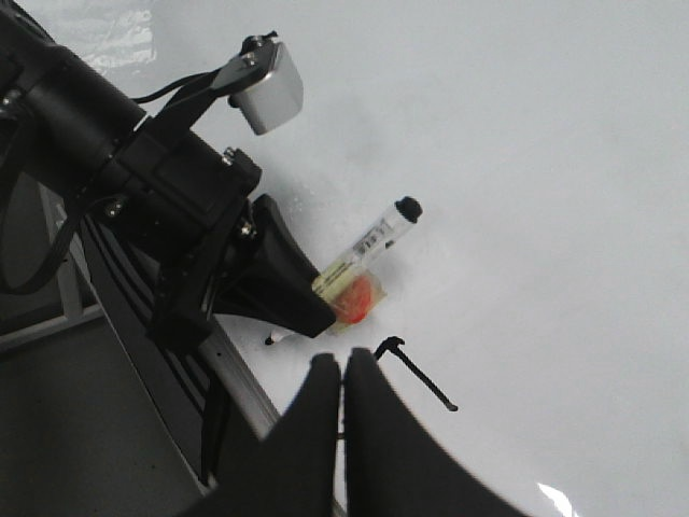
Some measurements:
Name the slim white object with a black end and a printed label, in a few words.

A white marker pen

Order the pen @ <367, 250> and the surface at <398, 134> by distance to the camera: which is closest?

Measured from the camera, the closer of the pen @ <367, 250> and the surface at <398, 134> is the pen @ <367, 250>.

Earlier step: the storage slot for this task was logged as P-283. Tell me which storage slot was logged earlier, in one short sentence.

The logged storage slot was P-283.

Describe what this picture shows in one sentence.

A black robotic gripper holds a white marker with a black end above a pale, whitish surface, with a dark grey area at the lower left.

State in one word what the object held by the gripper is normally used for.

Writing

